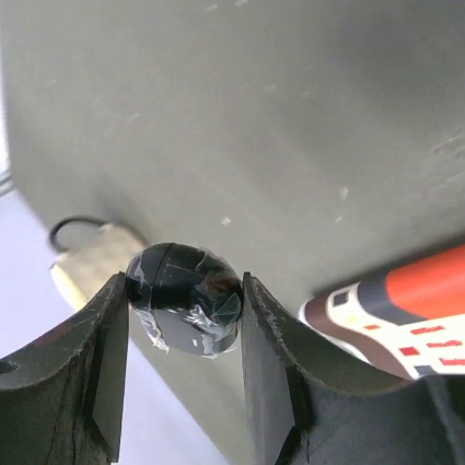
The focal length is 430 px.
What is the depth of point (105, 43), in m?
0.307
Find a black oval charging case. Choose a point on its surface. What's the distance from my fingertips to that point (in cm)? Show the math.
Where the fingertips would meet: pixel (189, 284), depth ≈ 14.9 cm
Black oval charging case: pixel (184, 298), depth ≈ 13.1 cm
Forward = object depth - fingertip depth = 13.1 - 14.9 = -1.8 cm
Right of the fingertips ≈ -0.1 cm
Down from the fingertips ≈ 0.2 cm
Distance = sqrt(forward^2 + right^2 + down^2) = sqrt((-1.8)^2 + (-0.1)^2 + 0.2^2) = 1.8 cm
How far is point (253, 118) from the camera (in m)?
0.240
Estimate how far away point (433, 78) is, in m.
0.159
